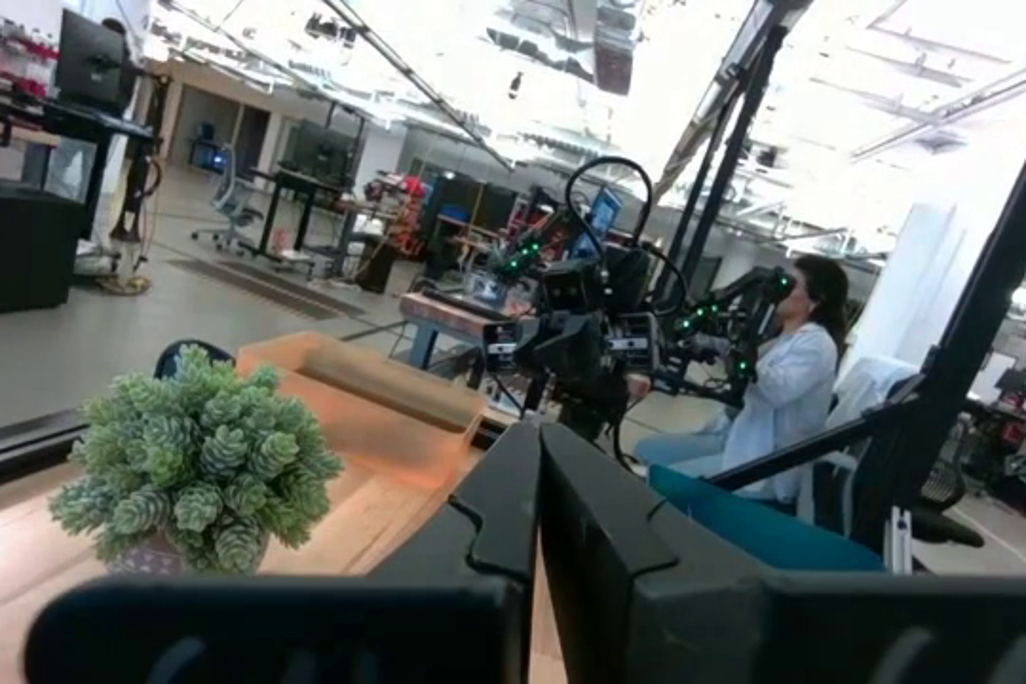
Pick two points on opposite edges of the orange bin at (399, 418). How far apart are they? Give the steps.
Real size ~ 28.5 cm
Edge pixels: (238, 355), (471, 449)
Size in pixels = sqrt((471 - 238)**2 + (449 - 355)**2) = 251 px
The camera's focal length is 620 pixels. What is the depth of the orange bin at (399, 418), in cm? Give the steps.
Depth = focal length * real size / size in pixels = 620 * 28.5 / 251 = 70.4 cm
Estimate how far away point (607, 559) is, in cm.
6.7
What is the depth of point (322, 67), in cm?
519.8
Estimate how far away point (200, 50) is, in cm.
493.7
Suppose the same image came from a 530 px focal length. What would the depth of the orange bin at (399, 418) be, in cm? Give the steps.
Depth = focal length * real size / size in pixels = 530 * 28.5 / 251 = 60.2 cm
